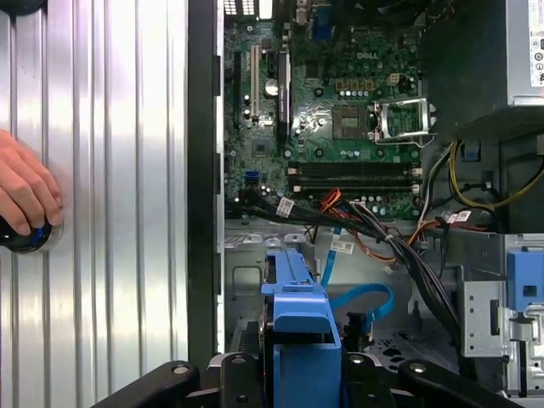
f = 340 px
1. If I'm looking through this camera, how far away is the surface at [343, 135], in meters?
The camera is 0.413m from the surface at [343, 135].
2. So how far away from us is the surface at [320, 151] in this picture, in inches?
It's about 16.3in away.
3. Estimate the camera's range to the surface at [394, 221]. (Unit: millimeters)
I'd estimate 416mm.
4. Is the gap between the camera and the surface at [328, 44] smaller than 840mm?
Yes
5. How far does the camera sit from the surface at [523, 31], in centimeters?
27.9cm.
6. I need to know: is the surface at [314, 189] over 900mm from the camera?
No
